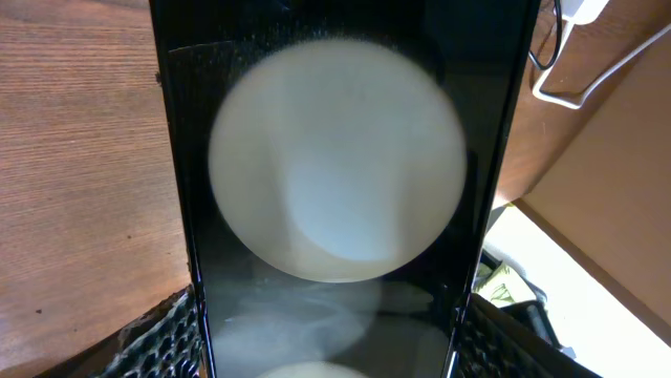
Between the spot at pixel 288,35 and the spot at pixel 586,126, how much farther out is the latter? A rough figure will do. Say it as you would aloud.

sixty-three centimetres

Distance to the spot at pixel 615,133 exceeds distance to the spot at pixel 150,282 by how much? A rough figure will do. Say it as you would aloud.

thirty-five centimetres

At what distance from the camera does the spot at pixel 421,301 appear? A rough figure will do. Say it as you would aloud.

ten centimetres

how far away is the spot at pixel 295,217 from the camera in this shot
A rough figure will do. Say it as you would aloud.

nine centimetres

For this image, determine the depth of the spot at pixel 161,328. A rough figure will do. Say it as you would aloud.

seven centimetres

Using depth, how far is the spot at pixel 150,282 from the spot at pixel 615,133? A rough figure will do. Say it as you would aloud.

eighty-two centimetres

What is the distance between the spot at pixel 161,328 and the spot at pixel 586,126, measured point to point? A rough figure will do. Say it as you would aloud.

eighty-five centimetres

